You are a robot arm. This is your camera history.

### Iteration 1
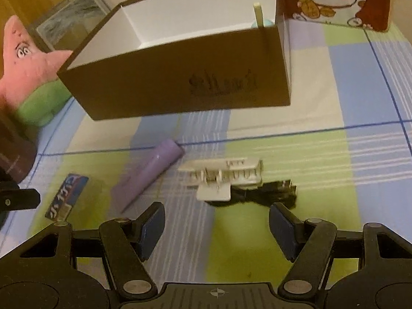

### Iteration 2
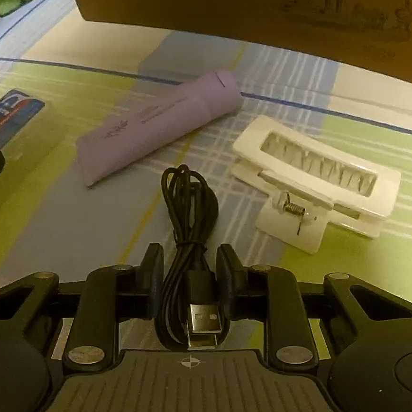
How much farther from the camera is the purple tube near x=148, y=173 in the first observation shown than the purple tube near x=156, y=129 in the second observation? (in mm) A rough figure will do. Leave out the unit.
115
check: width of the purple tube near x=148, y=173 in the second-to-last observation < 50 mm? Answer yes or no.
Yes
